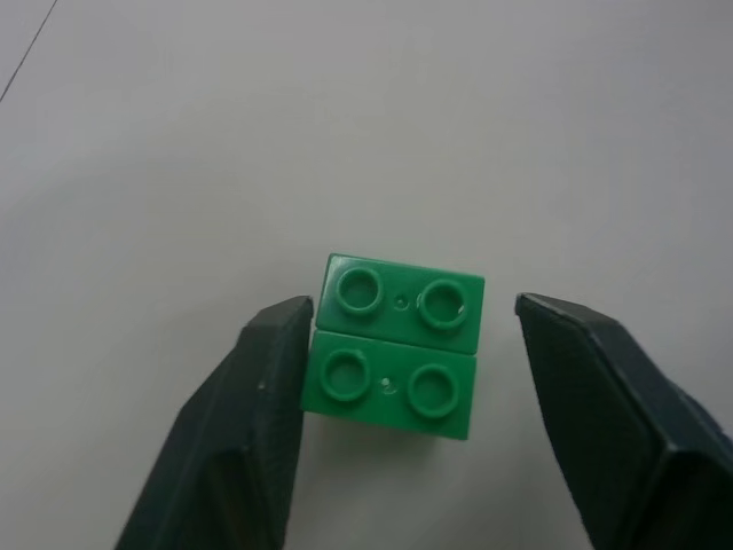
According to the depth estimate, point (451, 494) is 0.096 m from the camera.
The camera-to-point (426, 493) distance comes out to 0.097 m.
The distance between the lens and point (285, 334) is 0.081 m.
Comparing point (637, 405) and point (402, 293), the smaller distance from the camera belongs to point (637, 405).
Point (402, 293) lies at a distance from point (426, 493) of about 0.044 m.
